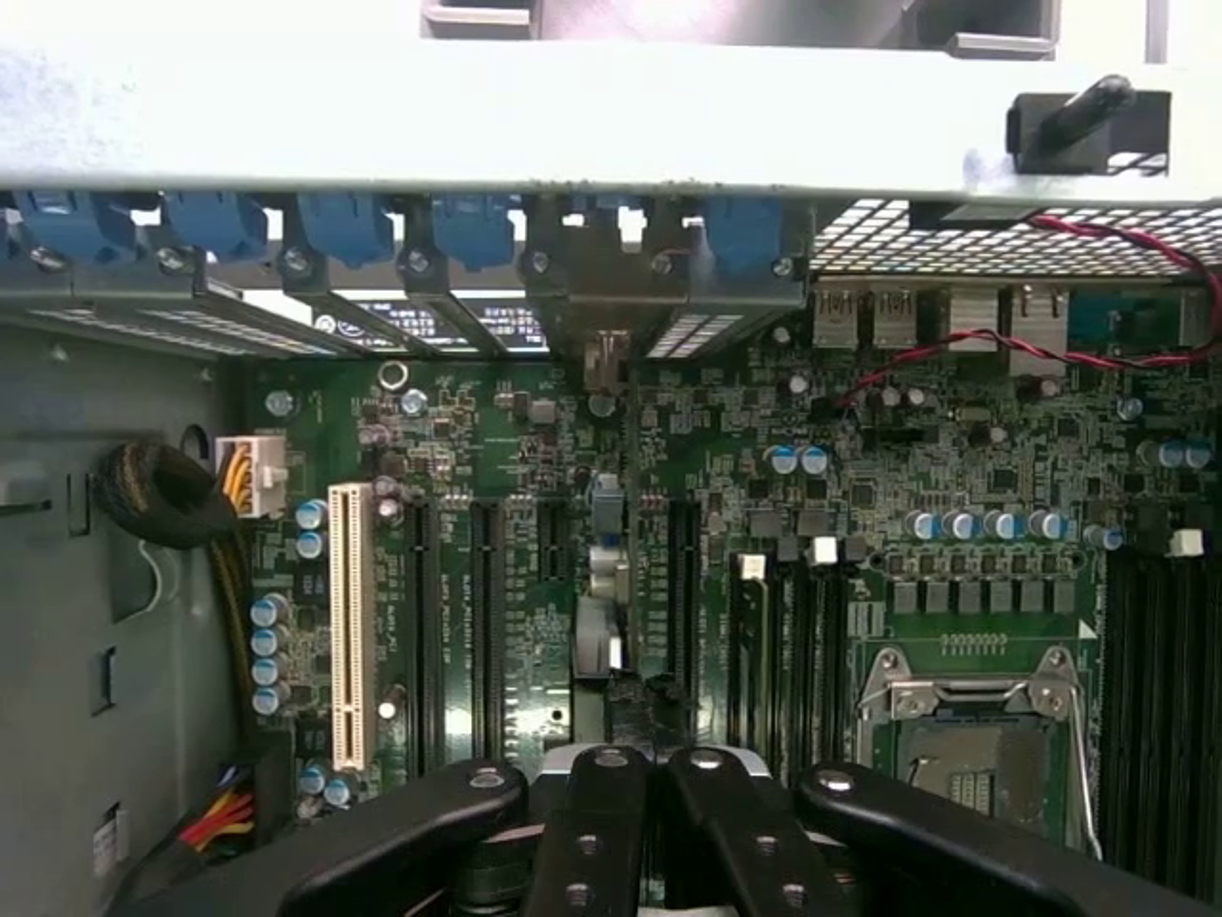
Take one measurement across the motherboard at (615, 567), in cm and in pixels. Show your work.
Real span: about 27.4 cm
Edge pixels: (253, 554), (1108, 587)
Span in the image = sqrt((1108 - 253)^2 + (587 - 554)^2) = 856 px
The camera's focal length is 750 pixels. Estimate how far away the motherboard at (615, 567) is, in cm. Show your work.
Depth = focal length * real span / span in the image = 750 * 27.4 / 856 = 24.0 cm
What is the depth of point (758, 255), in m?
0.12
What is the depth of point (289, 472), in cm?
23.3
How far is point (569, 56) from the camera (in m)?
0.08
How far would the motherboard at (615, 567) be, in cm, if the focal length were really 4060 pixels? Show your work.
Depth = focal length * real span / span in the image = 4060 * 27.4 / 856 = 130.0 cm
